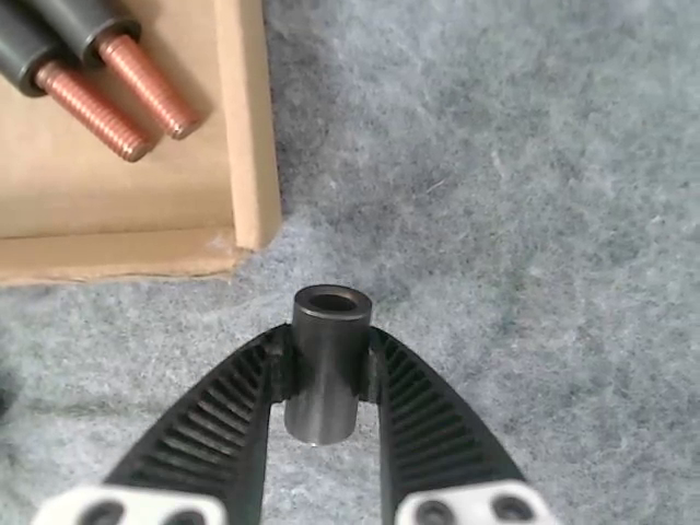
I'm curious how wide the black sleeve is. A rough figure will do. Answer: 0.02 m
Measure longest side of the black sleeve. A rough figure will do. Answer: 0.04 m
